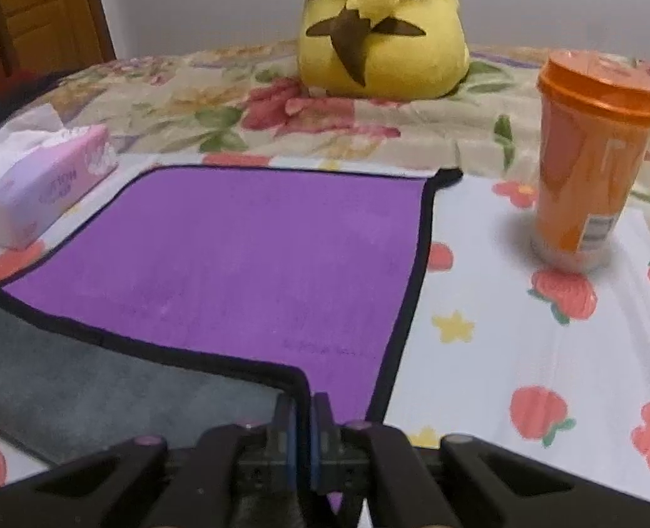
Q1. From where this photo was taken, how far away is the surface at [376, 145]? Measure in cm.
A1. 48.7 centimetres

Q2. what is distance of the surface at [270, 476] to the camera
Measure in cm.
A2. 8.6 centimetres

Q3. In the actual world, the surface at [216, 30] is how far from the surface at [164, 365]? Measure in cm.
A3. 176.4 centimetres

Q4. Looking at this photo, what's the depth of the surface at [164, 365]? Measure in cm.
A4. 16.2 centimetres

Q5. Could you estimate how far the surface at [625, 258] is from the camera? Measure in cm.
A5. 29.2 centimetres

